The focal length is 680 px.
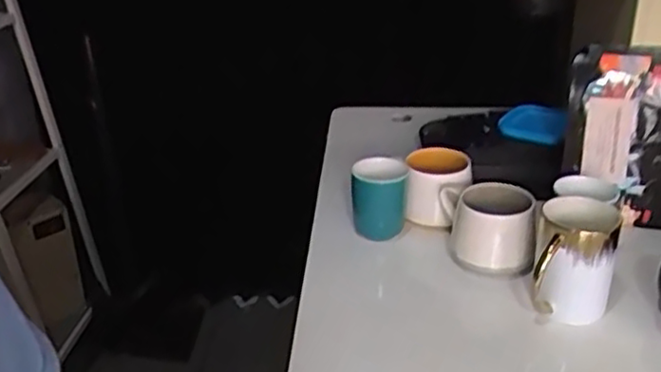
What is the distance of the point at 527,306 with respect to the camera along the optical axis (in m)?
0.68

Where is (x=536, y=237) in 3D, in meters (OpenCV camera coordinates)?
(0.206, 0.052, 0.686)

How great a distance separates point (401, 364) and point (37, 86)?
1232 mm

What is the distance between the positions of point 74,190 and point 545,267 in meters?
1.44

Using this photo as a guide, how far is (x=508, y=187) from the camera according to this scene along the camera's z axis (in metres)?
0.77

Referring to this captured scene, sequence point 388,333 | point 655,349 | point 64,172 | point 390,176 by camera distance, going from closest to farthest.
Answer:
point 655,349, point 390,176, point 388,333, point 64,172

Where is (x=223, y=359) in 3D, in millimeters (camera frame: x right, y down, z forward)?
(-286, 463, 1828)

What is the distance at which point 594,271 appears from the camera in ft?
2.04

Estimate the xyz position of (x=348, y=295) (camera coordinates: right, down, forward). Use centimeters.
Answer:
(2.3, 14.4, 89.8)

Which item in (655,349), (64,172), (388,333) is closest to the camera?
(655,349)

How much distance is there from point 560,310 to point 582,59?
328mm

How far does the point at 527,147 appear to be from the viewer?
35.20 inches

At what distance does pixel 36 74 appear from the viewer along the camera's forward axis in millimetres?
1639

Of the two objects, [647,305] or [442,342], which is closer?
[647,305]

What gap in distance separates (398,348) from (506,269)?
7.38 inches

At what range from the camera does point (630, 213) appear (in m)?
0.80

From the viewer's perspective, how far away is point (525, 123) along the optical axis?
931 mm

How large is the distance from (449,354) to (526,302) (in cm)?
12.9

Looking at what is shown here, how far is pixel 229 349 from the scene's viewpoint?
1857 mm

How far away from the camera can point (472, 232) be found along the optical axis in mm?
743

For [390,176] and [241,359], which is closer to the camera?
[390,176]

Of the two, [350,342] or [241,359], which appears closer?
[350,342]

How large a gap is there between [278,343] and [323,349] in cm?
94.2
